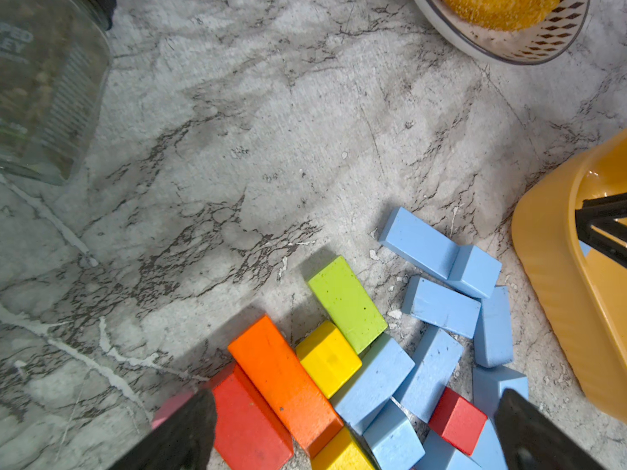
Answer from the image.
Which side of the gripper, from the camera's view, would a correct description put the spice jar on, right or left?

left

Sweeping the spice jar farther from the yellow cube located at <329, 359>: fingers go on which side of the spice jar, left or right, in the camera view?

right

